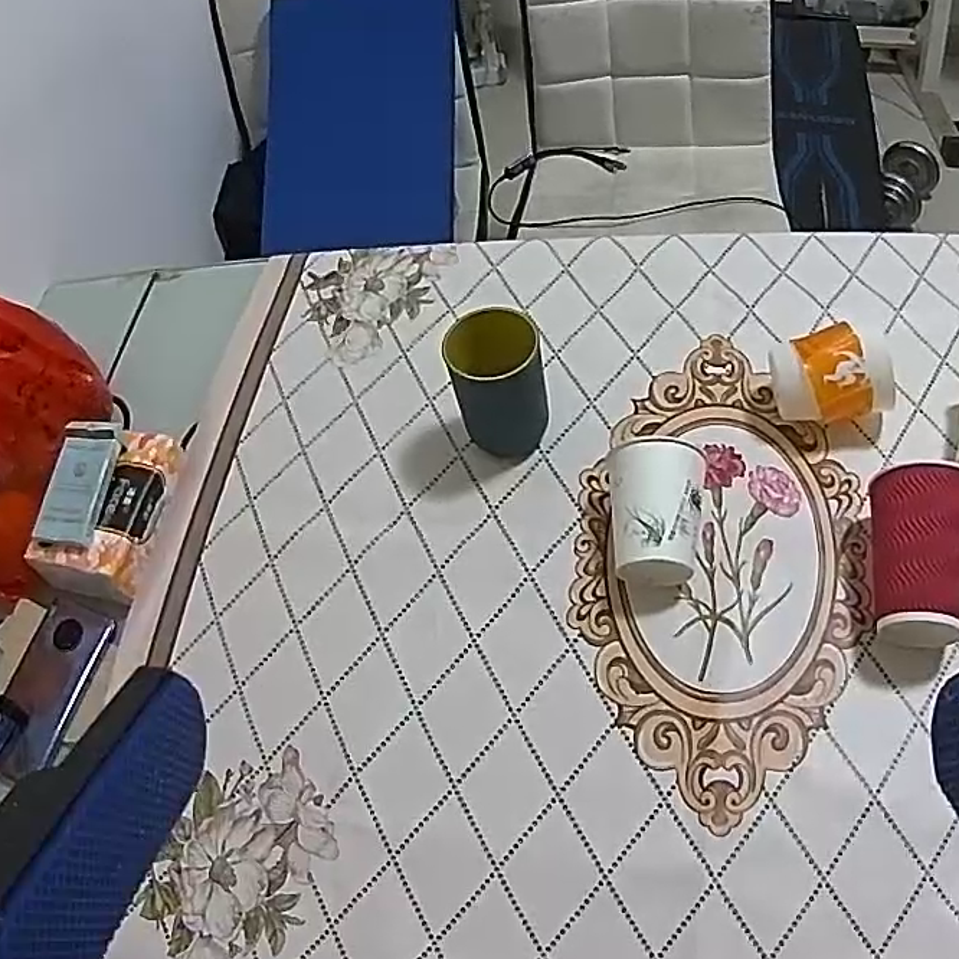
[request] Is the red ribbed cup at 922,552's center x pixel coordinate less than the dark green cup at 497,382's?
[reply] no
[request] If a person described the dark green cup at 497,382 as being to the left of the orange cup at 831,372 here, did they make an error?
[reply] no
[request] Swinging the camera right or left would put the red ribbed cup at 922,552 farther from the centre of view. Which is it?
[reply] left
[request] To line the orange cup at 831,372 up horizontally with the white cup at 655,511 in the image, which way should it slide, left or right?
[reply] left
